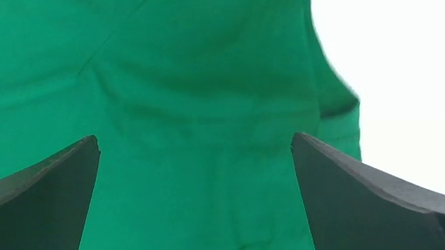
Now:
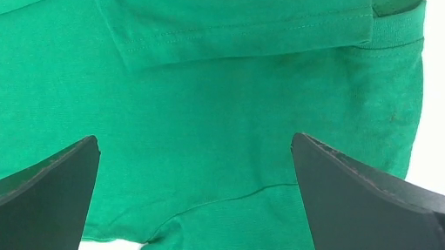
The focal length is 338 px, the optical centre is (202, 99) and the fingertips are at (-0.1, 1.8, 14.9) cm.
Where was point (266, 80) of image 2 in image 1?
[240, 161]
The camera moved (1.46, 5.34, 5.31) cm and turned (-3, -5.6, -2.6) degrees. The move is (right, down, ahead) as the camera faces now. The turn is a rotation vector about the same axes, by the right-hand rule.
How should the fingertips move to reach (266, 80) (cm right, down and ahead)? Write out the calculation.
Match in image 1: (240, 161)
Lens distortion: small
Corrected for the turn = (240, 161) rotated by (3, 5.6, 2.6) degrees = (271, 146)
Shift in y = 146 - 80 = 66 px
Pixels from centre = 146 - 99 = 47 px
Depth = (focal length * move down - pixels from centre * move ahead) / shift = (338 * 5.34 - 47 * 5.31) / 66 = (1804.92 - 249.57) / 66 = 1555.35 / 66 = 23.6 cm
Right of the camera = (x - centre x) * depth / focal length = (266 - 202) * 23.6 / 338 = 4.5 cm
Down from the camera = (y - centre y) * depth / focal length = (80 - 99) * 23.6 / 338 = -1.3 cm
From the fingertips = (right, down, depth) - fingertips = (4.5, -1.3, 23.6) - (-0.1, 1.8, 14.9) = (4.6, -3.1, 8.7) cm
Between the fingers? no
